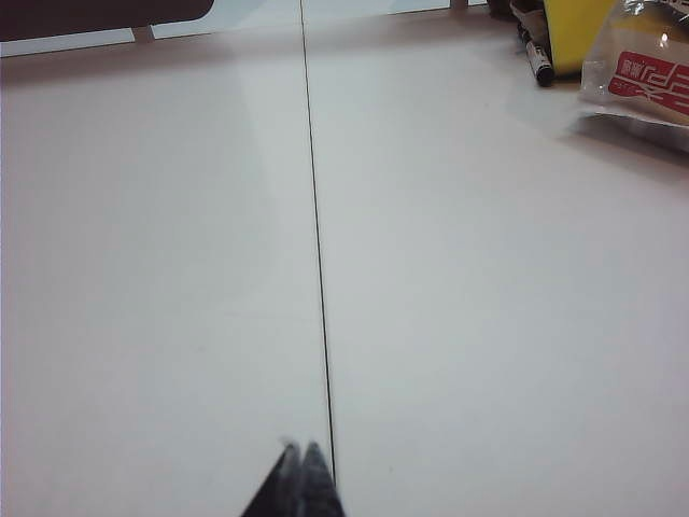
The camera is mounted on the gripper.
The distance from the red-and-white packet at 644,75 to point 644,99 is 0.016 metres.
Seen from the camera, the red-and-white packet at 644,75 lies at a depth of 0.333 metres.
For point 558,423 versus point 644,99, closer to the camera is point 558,423.
